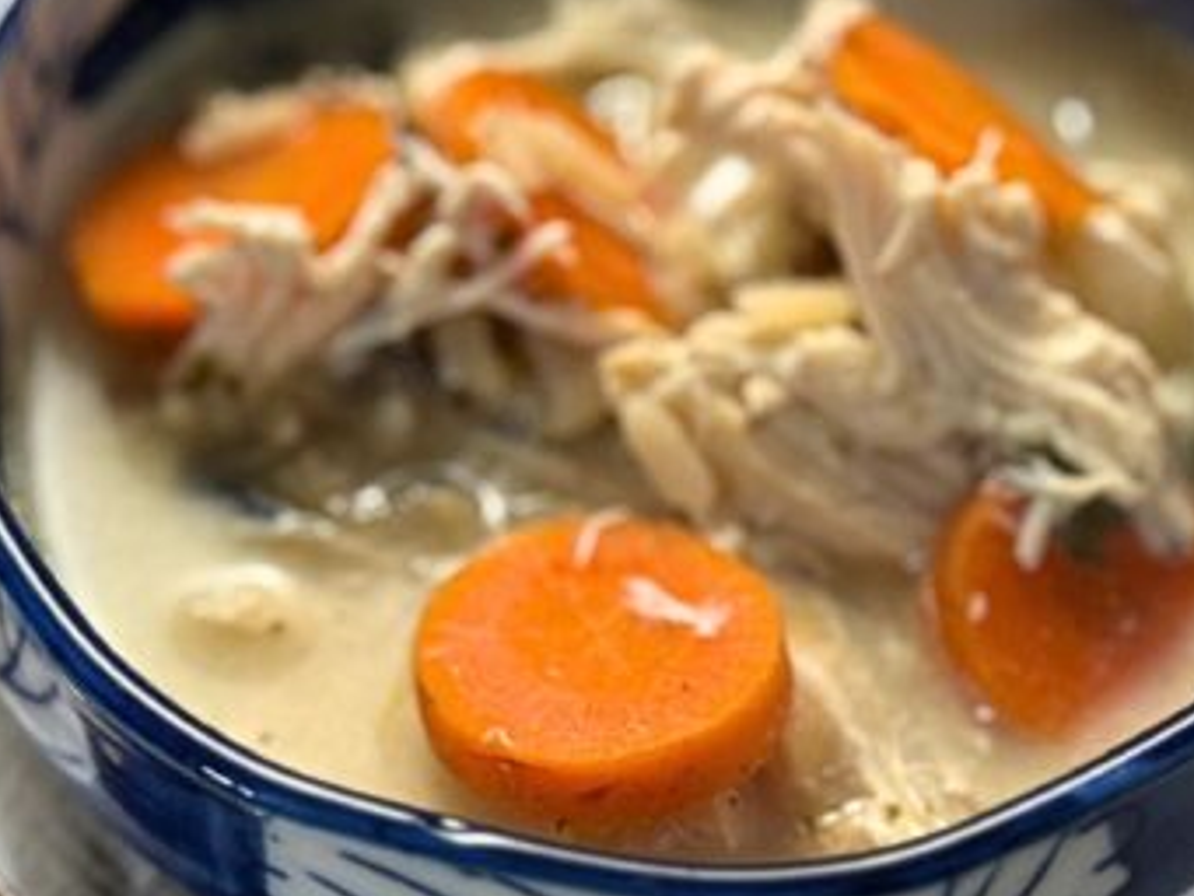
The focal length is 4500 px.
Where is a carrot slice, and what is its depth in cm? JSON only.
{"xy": [604, 670], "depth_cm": 35.3}
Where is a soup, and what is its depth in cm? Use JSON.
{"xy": [695, 379], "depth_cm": 37.3}
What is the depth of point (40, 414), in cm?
38.9
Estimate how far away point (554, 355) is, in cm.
38.4
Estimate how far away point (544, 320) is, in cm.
38.3
